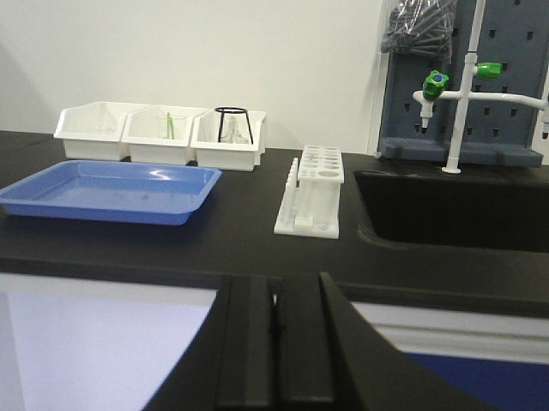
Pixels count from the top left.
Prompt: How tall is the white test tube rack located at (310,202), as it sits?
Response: Approx. 0.098 m

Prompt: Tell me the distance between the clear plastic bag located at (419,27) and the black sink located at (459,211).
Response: Approx. 0.452 m

